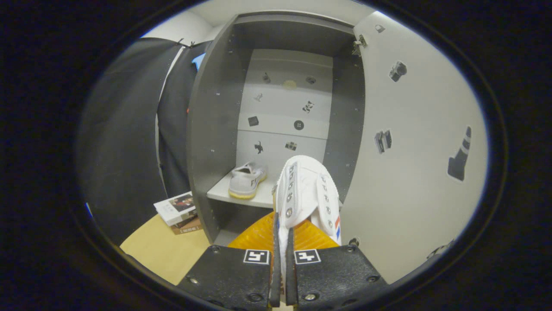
distance between the grey shoe cabinet at (211,142) and the white canvas shoe at (307,194) (inches) ... 11
the white canvas shoe at (307,194) z distance from camera (inches) ... 5
real distance the surface at (251,68) to the surface at (217,241) (inches) ... 29
the surface at (236,150) → the surface at (337,99) length (inches) ... 17
closer to camera (the surface at (337,99) vs the grey shoe cabinet at (211,142)) ... grey shoe cabinet at (211,142)
distance camera to the surface at (274,165) (inches) ... 21
the surface at (371,109) distance from lens (inches) ... 9
camera proximity the surface at (179,92) vs the surface at (236,150) ... surface at (236,150)
